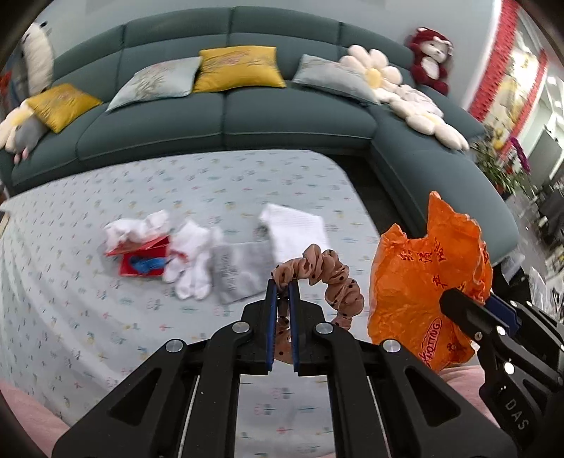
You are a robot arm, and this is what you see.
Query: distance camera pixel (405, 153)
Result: About 75.0 centimetres.
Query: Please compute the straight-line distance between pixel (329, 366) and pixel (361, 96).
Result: About 111.9 centimetres.
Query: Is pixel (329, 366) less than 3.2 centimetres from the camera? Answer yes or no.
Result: No.
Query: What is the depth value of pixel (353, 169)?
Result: About 123.7 centimetres.
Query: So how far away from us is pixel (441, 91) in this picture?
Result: About 116.8 centimetres.
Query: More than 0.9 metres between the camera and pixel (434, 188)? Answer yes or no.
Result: No.
